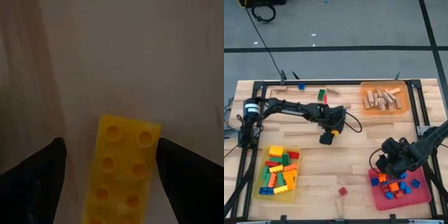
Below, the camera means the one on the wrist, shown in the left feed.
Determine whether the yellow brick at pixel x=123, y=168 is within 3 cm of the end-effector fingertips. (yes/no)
yes
